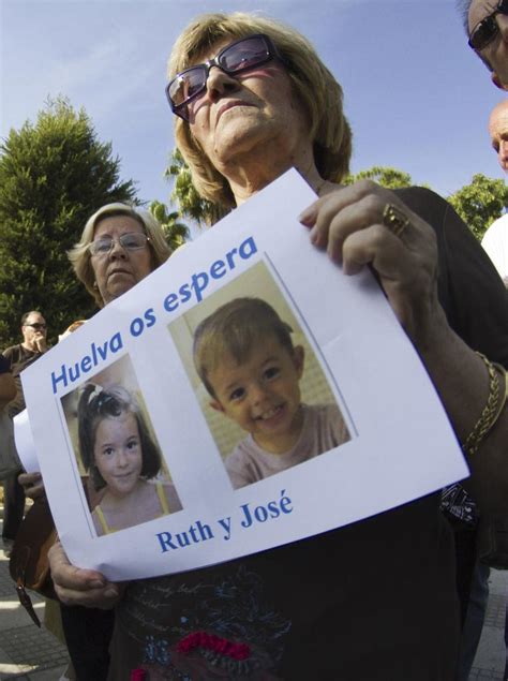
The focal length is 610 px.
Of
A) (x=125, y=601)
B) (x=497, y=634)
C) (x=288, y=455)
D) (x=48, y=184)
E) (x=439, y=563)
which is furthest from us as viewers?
(x=48, y=184)

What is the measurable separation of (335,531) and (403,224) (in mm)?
394

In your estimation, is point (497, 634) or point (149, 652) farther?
point (497, 634)

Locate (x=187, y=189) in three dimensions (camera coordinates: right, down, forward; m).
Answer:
(-2.58, -5.83, 23.55)

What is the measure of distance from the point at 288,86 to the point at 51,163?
60.1ft

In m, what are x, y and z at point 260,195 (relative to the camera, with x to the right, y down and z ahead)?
(0.01, -0.17, 0.71)

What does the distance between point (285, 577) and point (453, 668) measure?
0.87 ft

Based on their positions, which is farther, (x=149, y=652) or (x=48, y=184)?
(x=48, y=184)

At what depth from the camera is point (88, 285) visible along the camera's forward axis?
233 centimetres

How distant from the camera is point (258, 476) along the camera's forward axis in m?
0.67

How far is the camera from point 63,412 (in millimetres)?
871

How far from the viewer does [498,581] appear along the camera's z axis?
12.6 ft

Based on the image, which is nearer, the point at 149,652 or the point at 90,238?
the point at 149,652

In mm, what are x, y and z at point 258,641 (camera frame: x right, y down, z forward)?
(6, 384, 779)

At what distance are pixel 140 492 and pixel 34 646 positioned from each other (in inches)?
119

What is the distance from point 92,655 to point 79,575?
1.03 meters

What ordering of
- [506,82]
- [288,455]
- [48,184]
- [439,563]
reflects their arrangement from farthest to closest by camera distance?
[48,184] > [506,82] > [439,563] > [288,455]

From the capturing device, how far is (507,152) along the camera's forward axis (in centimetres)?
201

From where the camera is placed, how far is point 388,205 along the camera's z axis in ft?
1.95

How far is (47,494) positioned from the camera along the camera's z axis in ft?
2.95

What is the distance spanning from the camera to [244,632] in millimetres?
791

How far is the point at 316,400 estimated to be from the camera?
0.64 m

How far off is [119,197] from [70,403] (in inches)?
731
